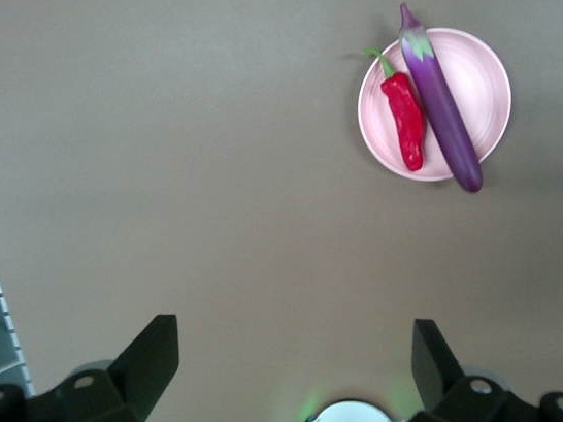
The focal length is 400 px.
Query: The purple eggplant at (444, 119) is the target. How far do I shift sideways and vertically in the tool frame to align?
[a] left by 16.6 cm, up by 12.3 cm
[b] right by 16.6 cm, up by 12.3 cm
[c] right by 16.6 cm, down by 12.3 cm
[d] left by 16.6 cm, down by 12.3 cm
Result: [b] right by 16.6 cm, up by 12.3 cm
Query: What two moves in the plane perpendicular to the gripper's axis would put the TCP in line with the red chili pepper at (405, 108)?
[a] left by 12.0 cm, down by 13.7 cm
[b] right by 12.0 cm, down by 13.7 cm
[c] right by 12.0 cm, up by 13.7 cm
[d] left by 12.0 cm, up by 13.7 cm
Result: [c] right by 12.0 cm, up by 13.7 cm
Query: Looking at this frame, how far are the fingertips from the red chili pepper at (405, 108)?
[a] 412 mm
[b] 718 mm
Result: [a] 412 mm
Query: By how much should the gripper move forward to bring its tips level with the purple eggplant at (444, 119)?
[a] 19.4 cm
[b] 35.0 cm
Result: [b] 35.0 cm
